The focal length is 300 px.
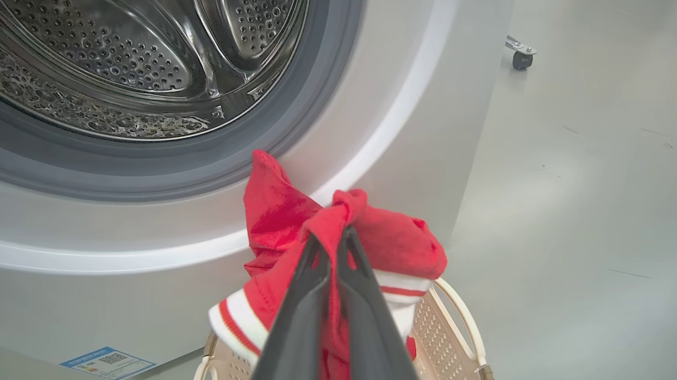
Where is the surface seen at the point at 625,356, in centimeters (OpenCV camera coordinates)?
(46.6, 27.0, 45.9)

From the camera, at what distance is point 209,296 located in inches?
14.01

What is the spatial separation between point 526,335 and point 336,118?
47.8 cm

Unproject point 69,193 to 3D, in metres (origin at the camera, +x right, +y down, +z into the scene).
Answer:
(-0.223, 0.003, 0.232)

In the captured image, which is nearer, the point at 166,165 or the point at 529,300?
the point at 166,165

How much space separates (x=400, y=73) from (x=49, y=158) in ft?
0.976

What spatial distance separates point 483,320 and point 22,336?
0.617 metres

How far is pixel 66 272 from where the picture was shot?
0.840 feet

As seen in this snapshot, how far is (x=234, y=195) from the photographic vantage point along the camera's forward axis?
296 millimetres

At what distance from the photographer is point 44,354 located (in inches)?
12.40

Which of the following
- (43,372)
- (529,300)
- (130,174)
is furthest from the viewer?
(529,300)

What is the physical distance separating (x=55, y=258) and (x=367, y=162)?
0.317 metres

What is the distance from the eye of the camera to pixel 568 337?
0.483 m

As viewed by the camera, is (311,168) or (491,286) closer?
(311,168)

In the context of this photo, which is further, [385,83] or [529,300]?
[529,300]

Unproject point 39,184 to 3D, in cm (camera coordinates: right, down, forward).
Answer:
(-23.4, -0.5, 21.7)

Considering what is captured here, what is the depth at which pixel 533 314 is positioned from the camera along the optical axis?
1.667 ft

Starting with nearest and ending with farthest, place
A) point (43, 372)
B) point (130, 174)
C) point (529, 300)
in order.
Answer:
point (130, 174), point (43, 372), point (529, 300)

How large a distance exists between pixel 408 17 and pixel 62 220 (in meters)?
0.339

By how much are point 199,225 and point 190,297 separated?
103 mm

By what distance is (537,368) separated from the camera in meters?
0.445

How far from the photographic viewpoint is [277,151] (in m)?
0.290

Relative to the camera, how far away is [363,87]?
27.2 centimetres
